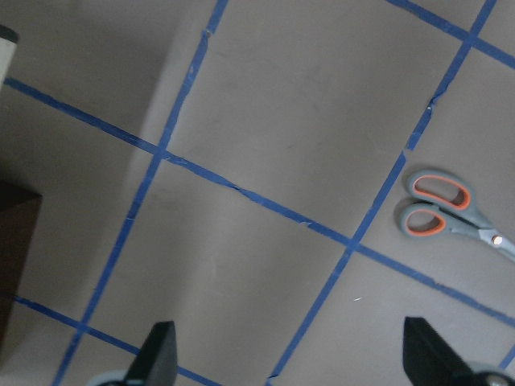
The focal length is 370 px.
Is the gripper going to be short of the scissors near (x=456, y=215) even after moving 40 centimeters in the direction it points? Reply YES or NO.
NO
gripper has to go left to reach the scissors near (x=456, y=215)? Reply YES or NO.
NO
